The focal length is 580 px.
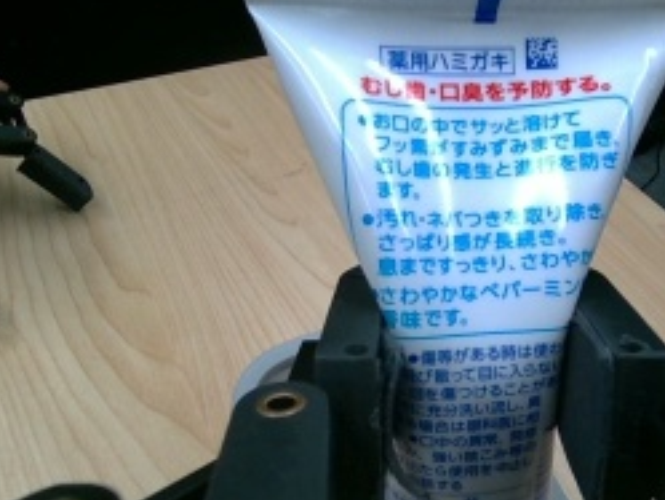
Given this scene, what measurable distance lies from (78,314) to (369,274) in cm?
28.8

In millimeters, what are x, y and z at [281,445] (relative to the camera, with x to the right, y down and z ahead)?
(-5, 21, 62)

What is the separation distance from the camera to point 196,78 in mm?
499

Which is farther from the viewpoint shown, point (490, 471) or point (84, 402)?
point (84, 402)

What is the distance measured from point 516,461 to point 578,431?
0.46 inches

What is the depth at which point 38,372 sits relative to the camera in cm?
30.8

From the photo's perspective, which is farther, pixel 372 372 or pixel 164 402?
pixel 164 402

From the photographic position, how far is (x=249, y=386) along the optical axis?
0.169 meters

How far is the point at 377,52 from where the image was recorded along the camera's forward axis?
77 mm

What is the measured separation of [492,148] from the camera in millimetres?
77

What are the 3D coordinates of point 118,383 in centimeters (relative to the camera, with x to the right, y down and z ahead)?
(-10.3, 6.6, 30.3)

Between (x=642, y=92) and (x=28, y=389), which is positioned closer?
(x=642, y=92)

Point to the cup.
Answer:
(260, 370)

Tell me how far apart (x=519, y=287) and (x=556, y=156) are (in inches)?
0.74

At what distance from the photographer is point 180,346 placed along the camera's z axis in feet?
1.044

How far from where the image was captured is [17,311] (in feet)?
1.098

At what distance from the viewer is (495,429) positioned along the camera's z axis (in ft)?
0.274
